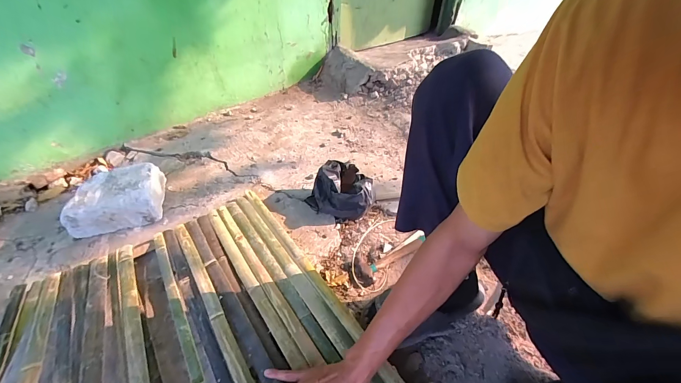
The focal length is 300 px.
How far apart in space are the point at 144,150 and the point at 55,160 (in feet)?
0.936

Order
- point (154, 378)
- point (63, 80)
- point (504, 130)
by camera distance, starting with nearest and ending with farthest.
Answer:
point (504, 130) < point (154, 378) < point (63, 80)

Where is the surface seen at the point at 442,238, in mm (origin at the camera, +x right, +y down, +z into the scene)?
(144, 67, 424)

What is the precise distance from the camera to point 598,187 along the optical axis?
0.776ft

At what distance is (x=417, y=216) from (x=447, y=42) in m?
1.643

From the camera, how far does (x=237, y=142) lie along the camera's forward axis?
46.15 inches

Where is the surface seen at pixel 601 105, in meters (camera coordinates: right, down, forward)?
(0.178, -0.059, 0.205)

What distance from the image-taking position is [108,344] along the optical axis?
65.0 cm

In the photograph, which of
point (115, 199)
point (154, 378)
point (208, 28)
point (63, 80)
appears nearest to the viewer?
point (154, 378)

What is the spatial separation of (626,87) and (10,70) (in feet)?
4.610

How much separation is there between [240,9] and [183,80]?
358 mm

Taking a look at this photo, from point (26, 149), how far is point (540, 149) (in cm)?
145.9

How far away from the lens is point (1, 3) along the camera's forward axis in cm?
82.4

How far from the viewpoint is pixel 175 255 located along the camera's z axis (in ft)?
2.491

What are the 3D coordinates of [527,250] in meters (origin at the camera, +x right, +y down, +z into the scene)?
(0.235, 0.074, 0.378)

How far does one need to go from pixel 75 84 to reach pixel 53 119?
0.479 feet

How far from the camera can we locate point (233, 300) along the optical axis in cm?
66.2

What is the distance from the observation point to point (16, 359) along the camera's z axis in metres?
0.623

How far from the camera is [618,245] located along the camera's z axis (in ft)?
0.801

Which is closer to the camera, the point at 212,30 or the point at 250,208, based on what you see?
the point at 250,208

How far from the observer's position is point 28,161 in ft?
3.416

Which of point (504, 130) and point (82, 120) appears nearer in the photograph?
point (504, 130)

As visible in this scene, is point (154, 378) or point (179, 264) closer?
point (154, 378)
